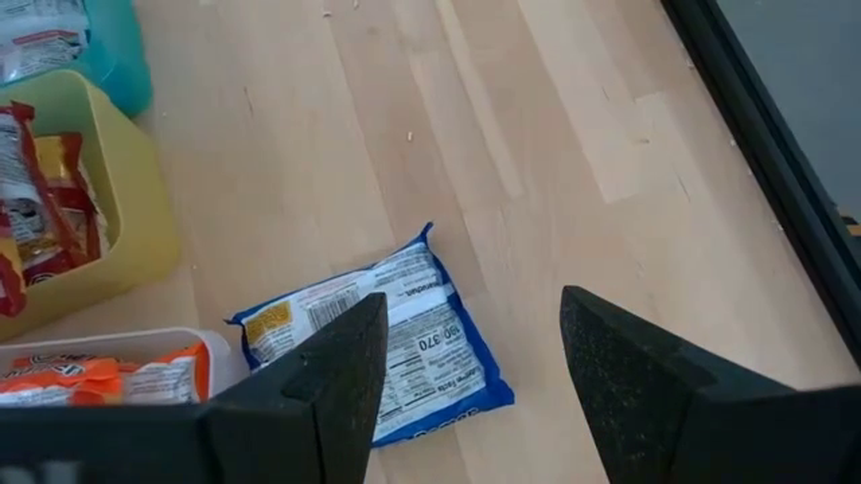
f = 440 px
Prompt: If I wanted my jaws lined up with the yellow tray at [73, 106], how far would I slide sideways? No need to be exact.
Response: left by 9 in

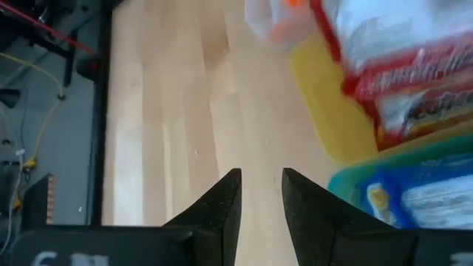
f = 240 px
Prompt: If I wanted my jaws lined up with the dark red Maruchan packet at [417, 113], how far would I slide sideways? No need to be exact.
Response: right by 4 in

